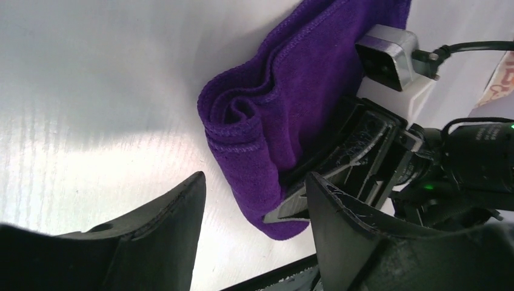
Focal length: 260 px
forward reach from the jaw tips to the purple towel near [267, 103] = 4.9 cm
